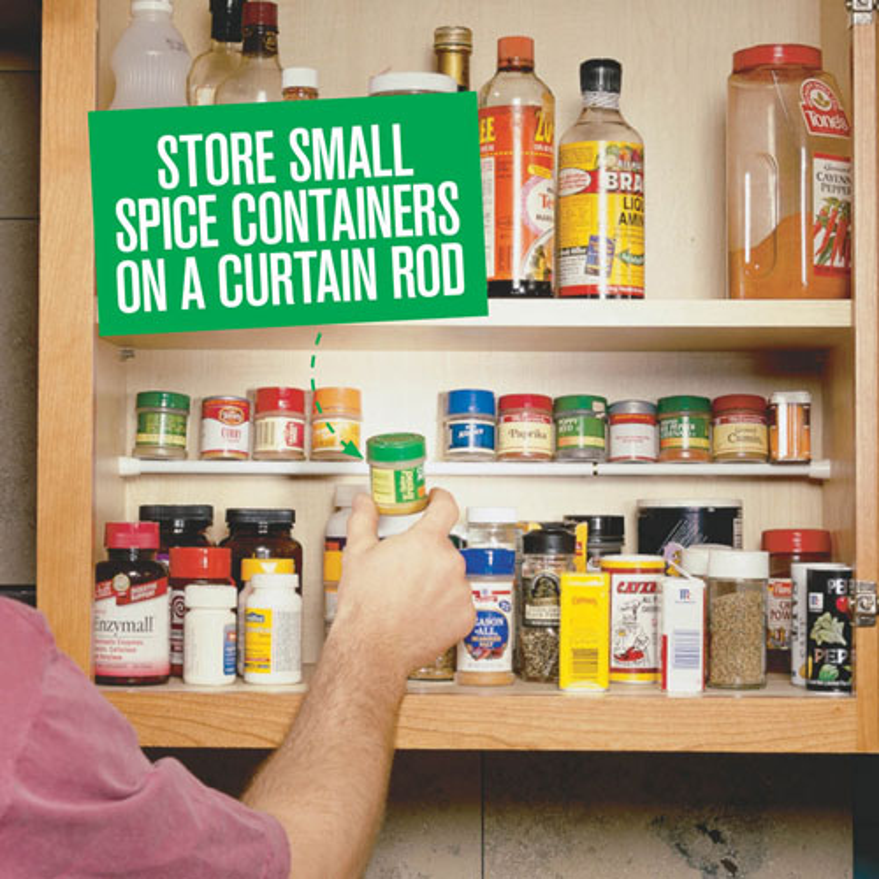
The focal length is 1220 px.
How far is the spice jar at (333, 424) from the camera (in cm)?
140.6
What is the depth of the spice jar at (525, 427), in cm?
139.8
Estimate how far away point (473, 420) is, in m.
1.397
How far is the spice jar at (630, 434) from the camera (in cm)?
142.1
